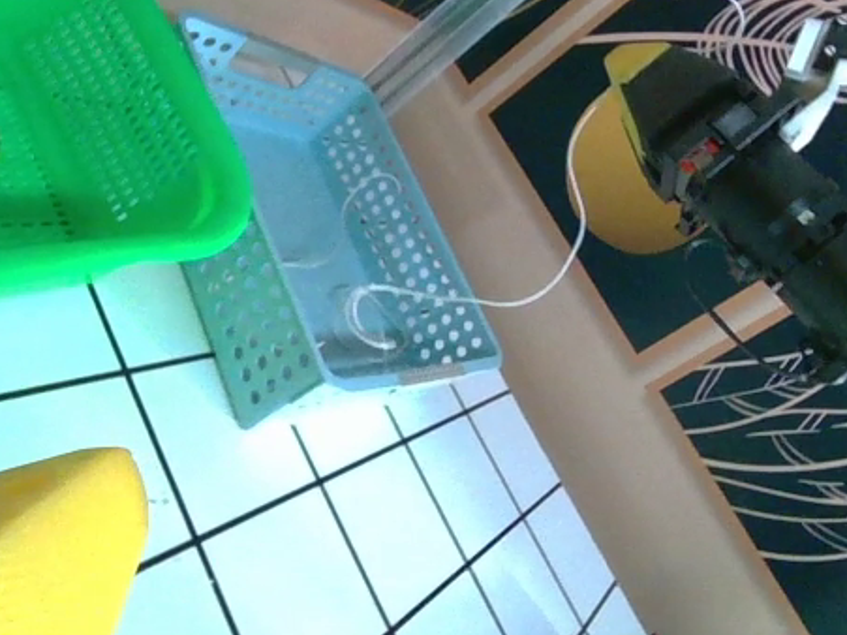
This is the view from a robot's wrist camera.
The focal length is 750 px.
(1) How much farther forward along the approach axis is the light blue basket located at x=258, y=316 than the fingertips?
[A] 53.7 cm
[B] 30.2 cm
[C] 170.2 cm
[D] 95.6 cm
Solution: B
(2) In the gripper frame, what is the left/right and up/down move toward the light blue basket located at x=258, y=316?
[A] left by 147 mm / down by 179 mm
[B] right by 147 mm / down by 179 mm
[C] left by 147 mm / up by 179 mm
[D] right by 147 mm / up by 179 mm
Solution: A
